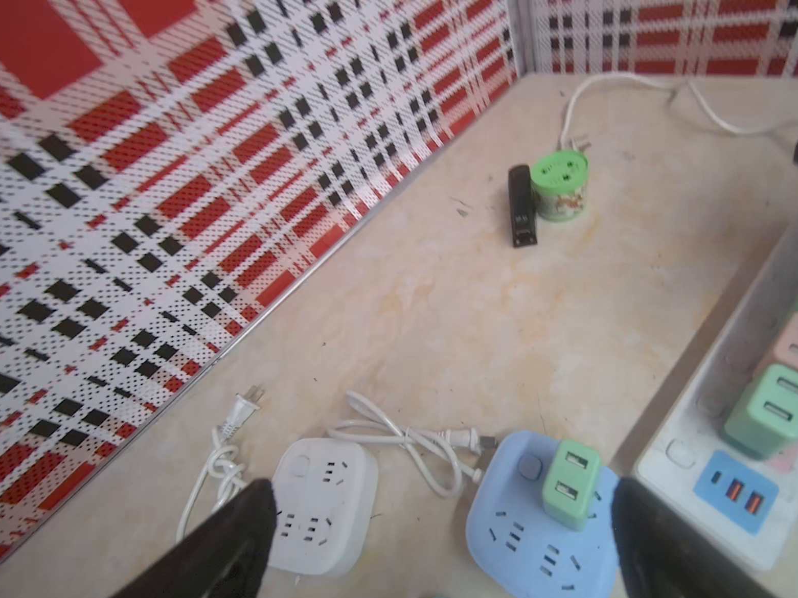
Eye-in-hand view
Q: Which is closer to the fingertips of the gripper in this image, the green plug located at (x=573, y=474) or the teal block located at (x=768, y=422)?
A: The green plug.
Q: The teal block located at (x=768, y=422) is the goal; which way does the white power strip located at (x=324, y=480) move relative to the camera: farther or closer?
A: Closer.
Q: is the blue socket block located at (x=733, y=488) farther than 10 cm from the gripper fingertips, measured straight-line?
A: Yes.
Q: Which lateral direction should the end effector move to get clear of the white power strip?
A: Right.
